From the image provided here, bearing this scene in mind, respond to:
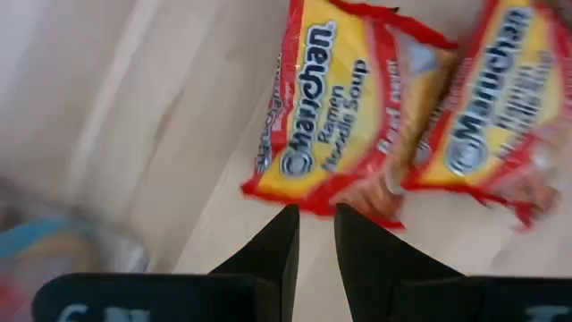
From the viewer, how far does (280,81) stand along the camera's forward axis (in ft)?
0.57

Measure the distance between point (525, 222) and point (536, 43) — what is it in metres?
0.12

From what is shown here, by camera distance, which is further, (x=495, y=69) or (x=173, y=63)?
(x=173, y=63)

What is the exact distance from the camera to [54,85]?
182 mm

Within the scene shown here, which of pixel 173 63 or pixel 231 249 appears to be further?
pixel 231 249

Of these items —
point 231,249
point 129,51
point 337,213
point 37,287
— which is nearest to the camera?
point 337,213

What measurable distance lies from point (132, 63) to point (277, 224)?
0.531ft

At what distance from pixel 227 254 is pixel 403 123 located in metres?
0.15

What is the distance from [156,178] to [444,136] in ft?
0.62

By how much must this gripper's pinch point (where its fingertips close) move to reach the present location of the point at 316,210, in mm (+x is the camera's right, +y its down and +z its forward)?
(9, 11, 80)

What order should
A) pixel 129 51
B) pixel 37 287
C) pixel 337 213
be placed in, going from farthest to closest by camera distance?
pixel 129 51, pixel 37 287, pixel 337 213

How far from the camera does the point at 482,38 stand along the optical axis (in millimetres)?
164

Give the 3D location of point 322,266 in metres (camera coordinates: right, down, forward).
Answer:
(0.027, 0.081, 0.228)

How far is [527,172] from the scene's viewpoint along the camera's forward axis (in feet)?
0.57

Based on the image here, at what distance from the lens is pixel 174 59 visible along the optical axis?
0.613 feet

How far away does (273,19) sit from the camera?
18.8 centimetres

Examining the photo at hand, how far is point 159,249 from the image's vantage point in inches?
8.38

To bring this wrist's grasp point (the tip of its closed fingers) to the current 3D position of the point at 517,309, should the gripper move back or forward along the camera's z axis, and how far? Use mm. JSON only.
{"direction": "back", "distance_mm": 74}

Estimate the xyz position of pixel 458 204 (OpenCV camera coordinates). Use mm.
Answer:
(135, 32, 228)

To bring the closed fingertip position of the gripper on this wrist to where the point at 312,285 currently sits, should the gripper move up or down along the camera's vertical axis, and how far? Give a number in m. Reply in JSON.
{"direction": "down", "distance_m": 0.078}

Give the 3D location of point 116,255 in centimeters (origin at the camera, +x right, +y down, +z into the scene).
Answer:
(-12.2, 6.5, 20.4)

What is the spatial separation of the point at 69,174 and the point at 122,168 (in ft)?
0.12

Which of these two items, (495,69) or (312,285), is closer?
(495,69)

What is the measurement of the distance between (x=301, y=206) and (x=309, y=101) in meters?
0.07

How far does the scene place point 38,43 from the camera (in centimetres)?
17.7

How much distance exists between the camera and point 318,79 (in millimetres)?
161

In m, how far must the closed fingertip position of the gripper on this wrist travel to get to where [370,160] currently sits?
0.07
